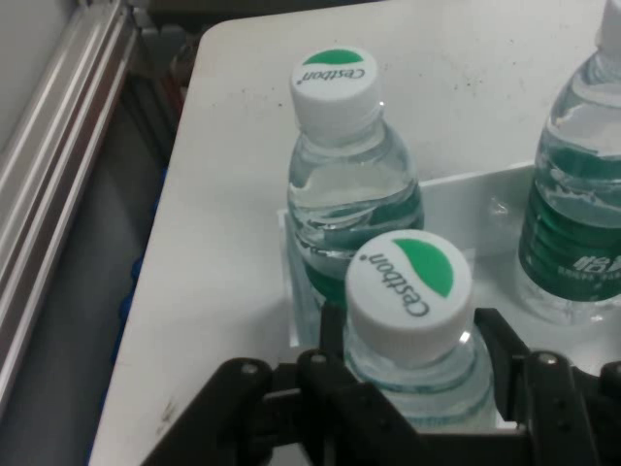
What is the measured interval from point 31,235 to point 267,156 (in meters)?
0.246

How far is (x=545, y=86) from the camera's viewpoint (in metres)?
0.465

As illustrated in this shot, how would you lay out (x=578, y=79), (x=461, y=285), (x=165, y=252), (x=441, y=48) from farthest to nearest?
(x=441, y=48)
(x=165, y=252)
(x=578, y=79)
(x=461, y=285)

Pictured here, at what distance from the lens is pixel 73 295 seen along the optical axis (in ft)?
2.316

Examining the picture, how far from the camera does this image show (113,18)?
762mm

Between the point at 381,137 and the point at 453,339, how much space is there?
4.01 inches

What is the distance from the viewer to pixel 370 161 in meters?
0.232

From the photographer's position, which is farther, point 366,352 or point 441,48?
point 441,48

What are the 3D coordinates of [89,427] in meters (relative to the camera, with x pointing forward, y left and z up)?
(0.719, 0.268, -0.238)

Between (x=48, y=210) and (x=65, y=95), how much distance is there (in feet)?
0.536

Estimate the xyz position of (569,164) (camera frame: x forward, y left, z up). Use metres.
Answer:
(0.252, -0.110, 0.029)

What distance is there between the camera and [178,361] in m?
0.370

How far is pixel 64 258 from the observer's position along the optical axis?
0.694 meters

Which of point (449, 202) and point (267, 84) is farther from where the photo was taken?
point (267, 84)

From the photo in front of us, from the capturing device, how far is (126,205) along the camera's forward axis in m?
0.867

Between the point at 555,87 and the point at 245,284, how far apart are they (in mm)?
286

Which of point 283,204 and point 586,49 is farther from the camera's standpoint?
point 586,49

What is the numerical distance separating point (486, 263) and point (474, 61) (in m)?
0.212

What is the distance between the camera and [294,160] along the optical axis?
9.67 inches

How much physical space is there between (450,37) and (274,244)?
10.28 inches

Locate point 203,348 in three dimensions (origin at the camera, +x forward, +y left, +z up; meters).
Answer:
(0.373, 0.068, -0.074)

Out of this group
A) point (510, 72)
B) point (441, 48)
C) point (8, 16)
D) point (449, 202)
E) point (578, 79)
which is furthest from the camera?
point (8, 16)

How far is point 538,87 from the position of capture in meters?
0.466
